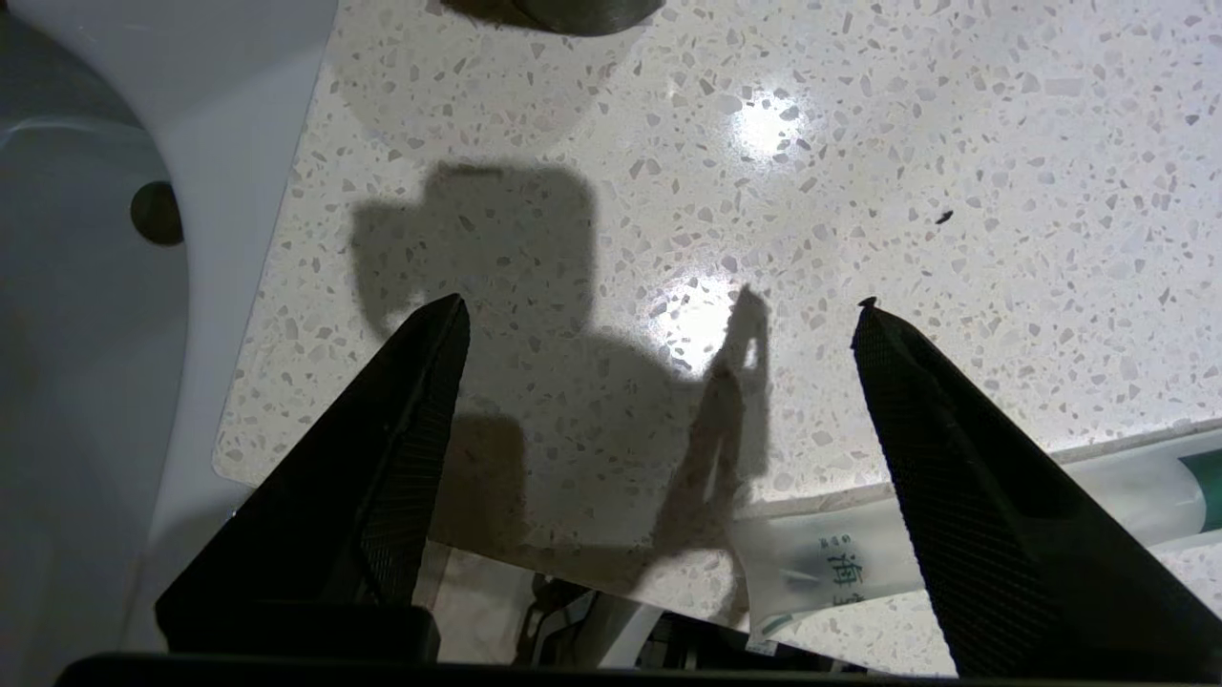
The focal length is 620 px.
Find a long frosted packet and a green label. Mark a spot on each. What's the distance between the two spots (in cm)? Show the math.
Long frosted packet: at (840, 557), depth: about 17.5 cm
Green label: at (1205, 488), depth: about 17.4 cm
Gap in the image plane: about 10.6 cm
Depth gap = 17.5 - 17.4 = 0.1 cm
Total distance = sqrt(gap in the image plane^2 + depth gap^2) = sqrt(10.6^2 + 0.1^2) = 10.6 cm
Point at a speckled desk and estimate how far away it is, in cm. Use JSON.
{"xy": [956, 144], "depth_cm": 18.5}
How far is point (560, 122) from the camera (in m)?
0.183
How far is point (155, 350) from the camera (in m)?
0.819
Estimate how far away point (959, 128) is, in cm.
18.5
